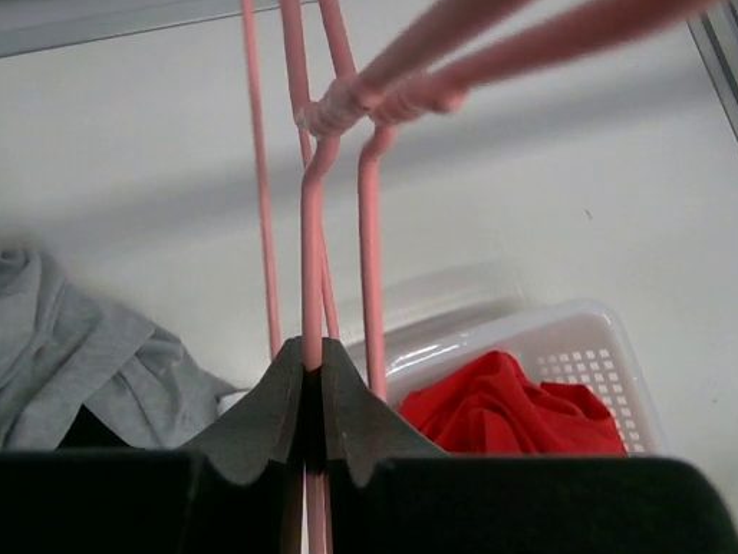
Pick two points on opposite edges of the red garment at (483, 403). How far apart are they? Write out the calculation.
Physical size ≈ 17.2 cm
Endpoints: (404, 403), (602, 403)
Size in the image = 602 − 404 = 198 px
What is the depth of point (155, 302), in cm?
49.0
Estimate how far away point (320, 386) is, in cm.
10.8
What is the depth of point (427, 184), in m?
0.564
